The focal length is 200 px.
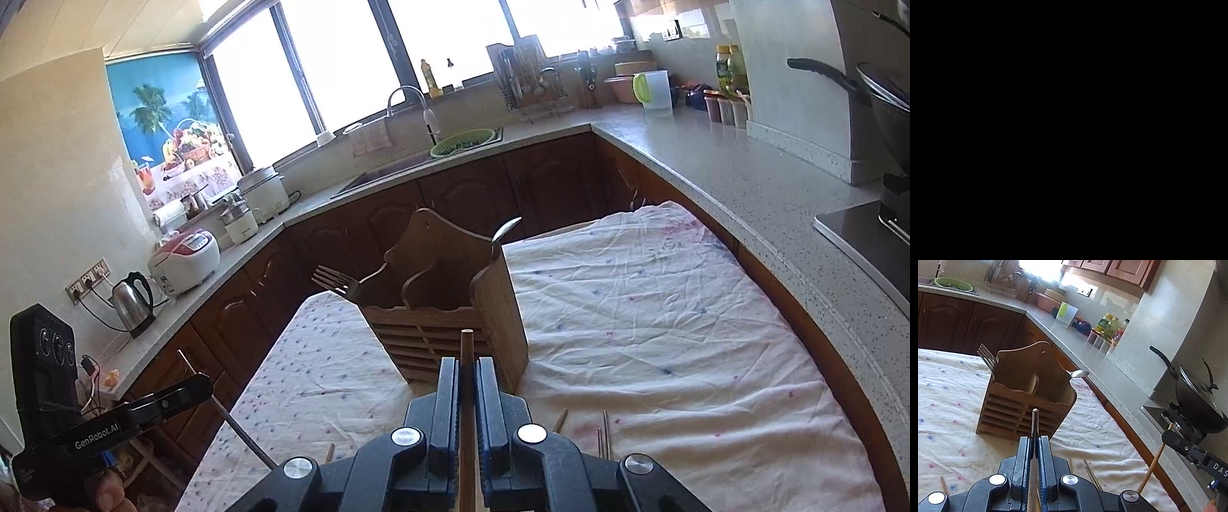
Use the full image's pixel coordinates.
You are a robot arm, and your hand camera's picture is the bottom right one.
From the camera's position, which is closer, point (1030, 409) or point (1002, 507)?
point (1002, 507)

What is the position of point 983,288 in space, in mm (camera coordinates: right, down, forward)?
(-710, -838, 1402)

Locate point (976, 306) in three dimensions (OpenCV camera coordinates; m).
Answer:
(-0.596, -0.522, 1.080)

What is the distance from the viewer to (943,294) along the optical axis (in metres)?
0.913

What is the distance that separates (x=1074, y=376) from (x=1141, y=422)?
1.168ft

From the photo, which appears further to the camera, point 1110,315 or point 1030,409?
point 1110,315

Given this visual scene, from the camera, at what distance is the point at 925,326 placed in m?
0.955

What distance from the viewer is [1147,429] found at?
1.914ft

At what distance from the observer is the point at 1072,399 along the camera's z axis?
0.334 m

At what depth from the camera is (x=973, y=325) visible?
115.1 centimetres

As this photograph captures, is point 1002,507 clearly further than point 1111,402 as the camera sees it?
No

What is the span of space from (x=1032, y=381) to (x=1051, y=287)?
1.797m

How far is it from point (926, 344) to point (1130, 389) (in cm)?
125.0

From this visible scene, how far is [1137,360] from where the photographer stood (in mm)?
987

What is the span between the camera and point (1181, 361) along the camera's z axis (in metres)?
0.849

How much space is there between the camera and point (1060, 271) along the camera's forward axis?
189.9 centimetres

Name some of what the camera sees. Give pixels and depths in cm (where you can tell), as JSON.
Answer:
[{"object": "tall shaped back panel", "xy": [1020, 365], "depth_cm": 33.9}, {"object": "metal spoon", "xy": [1078, 374], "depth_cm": 36.4}, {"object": "thin grey metal chopstick", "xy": [1034, 438]}, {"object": "metal fork", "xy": [987, 358], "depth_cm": 25.9}]

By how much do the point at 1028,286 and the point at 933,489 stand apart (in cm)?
168.8
